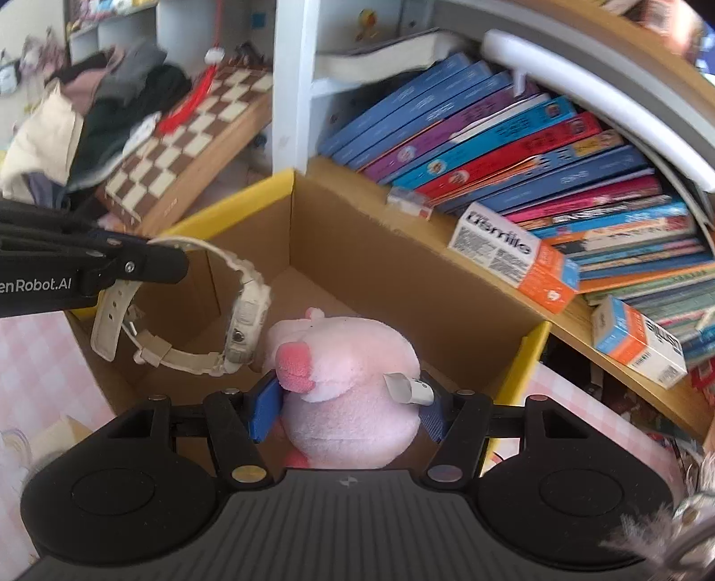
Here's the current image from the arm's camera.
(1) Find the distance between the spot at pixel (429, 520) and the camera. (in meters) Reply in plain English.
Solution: From the lens, the spot at pixel (429, 520) is about 0.044 m away.
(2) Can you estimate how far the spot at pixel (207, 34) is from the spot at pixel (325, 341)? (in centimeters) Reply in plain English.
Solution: Going straight from the spot at pixel (325, 341) to the spot at pixel (207, 34) covers 74.7 cm.
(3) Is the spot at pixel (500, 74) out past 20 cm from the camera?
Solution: yes
